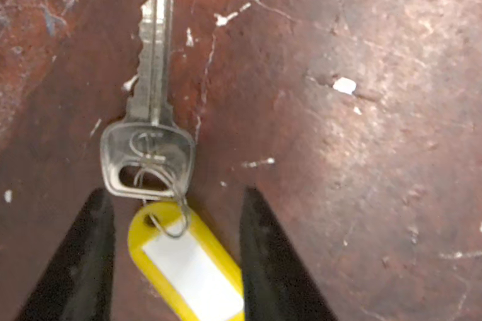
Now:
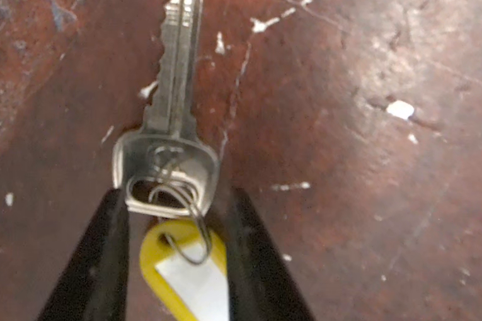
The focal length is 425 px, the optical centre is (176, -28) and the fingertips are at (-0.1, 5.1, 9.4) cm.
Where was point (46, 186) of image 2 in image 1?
[41, 180]
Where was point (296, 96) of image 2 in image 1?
[256, 80]
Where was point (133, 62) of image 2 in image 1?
[116, 59]
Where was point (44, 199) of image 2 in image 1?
[40, 193]
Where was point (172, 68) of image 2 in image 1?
[150, 62]
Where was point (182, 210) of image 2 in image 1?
[165, 192]
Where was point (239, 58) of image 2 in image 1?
[206, 49]
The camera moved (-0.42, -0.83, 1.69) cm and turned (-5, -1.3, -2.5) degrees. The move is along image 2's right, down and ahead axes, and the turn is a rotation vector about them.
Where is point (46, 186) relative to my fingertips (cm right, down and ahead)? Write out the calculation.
Same point in image 1: (41, 180)
Lens distortion: small
Without the rotation = (41, 180) rotated by (5, 1.3, 2.5) degrees = (49, 129)
Shift in y = 129 - 186 = -57 px
Pixels from centre = 129 - (-28) = 157 px
Depth = (focal length * move down - pixels from centre * move ahead) / shift = (425 * (-0.83) - 157 * 1.69) / (-57) = (-352.75 - 265.33) / (-57) = -618.08 / (-57) = 10.8 cm
Right of the camera ≈ -3.3 cm
Down from the camera ≈ 5.1 cm
From the fingertips = (right, down, depth) - fingertips = (-3.3, 5.1, 10.8) - (-0.1, 5.1, 9.4) = (-3.2, 0.0, 1.4) cm
Would the fingertips close on that exact spot? maybe
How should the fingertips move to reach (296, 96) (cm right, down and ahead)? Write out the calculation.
Same point in image 1: (256, 80)
Lens distortion: small
Without the rotation = (256, 80) rotated by (5, 1.3, 2.5) degrees = (261, 45)
Shift in y = 45 - 96 = -51 px
Pixels from centre = 45 - (-28) = 73 px
Depth = (focal length * move down - pixels from centre * move ahead) / shift = (425 * (-0.83) - 73 * 1.69) / (-51) = (-352.75 - 123.37) / (-51) = -476.12 / (-51) = 9.3 cm
Right of the camera = (x - centre x) * depth / focal length = (296 - 176) * 9.3 / 425 = 2.6 cm
Down from the camera = (y - centre y) * depth / focal length = (96 - (-28)) * 9.3 / 425 = 2.7 cm
From the fingertips = (right, down, depth) - fingertips = (2.6, 2.7, 9.3) - (-0.1, 5.1, 9.4) = (2.7, -2.4, -0.1) cm
Would the fingertips close on that exact spot? no
